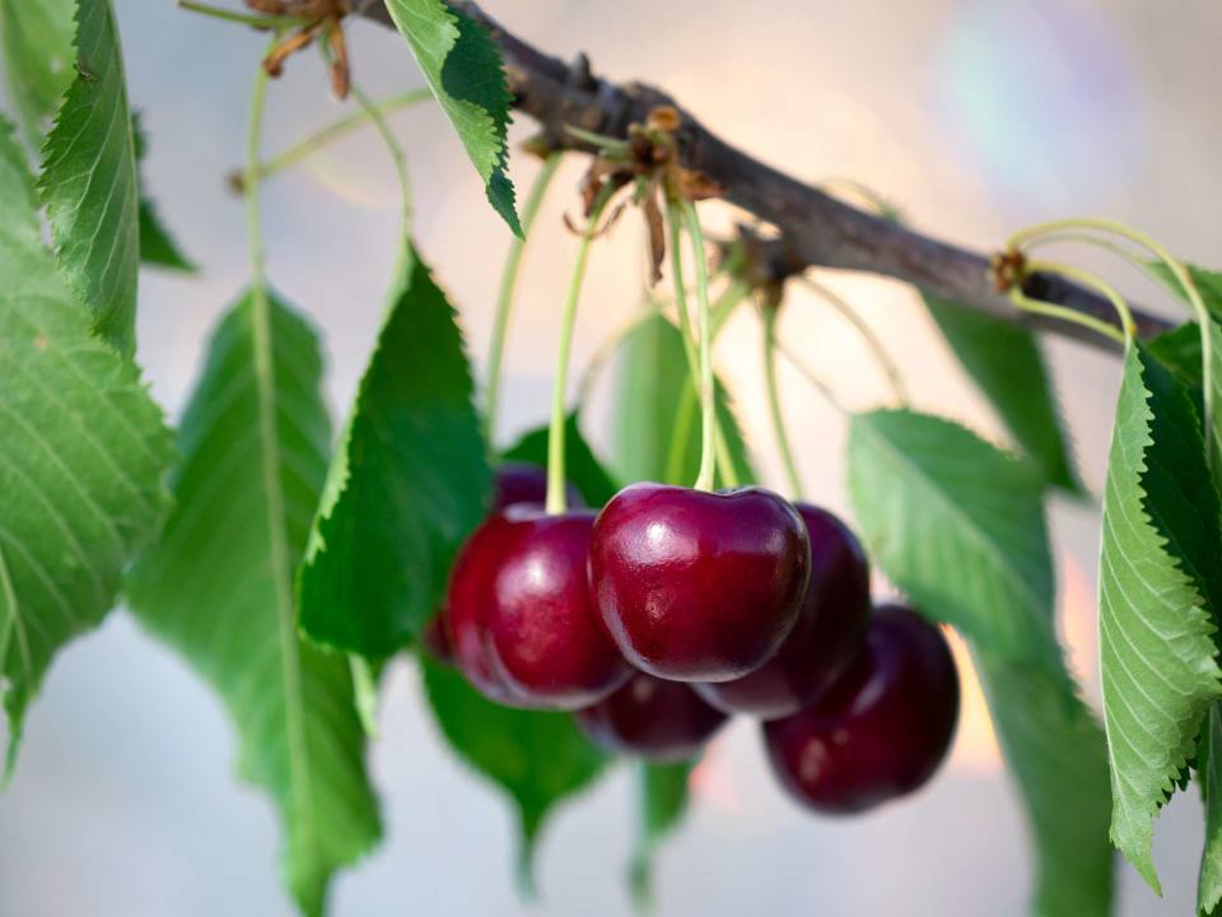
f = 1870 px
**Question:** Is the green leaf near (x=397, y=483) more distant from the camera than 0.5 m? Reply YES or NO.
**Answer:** NO

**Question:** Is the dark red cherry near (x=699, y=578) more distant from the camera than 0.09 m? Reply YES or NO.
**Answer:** YES

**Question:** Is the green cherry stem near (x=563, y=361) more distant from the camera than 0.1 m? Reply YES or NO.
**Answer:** YES

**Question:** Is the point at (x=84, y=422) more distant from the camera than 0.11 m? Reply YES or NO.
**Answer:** YES

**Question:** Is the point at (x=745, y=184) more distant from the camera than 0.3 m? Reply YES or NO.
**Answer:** NO

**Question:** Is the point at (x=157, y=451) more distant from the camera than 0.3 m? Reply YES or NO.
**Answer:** NO

